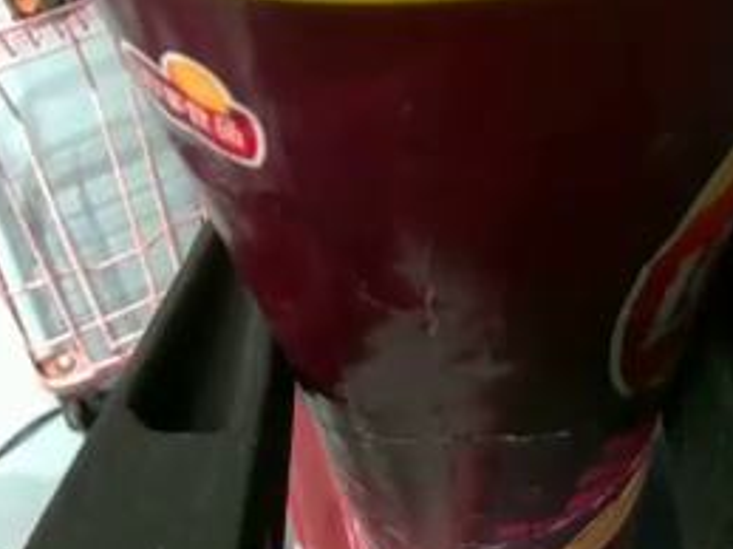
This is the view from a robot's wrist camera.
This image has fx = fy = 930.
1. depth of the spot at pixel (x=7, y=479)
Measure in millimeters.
1252 millimeters.
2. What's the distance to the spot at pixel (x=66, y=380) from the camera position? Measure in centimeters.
127.6 centimeters.
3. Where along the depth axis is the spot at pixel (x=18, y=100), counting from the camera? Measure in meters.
1.525 meters.
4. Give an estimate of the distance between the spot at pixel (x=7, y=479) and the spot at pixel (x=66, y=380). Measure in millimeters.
142 millimeters.
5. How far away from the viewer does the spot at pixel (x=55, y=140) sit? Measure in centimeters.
147.7 centimeters.
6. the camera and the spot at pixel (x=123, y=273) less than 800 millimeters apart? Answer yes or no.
No.
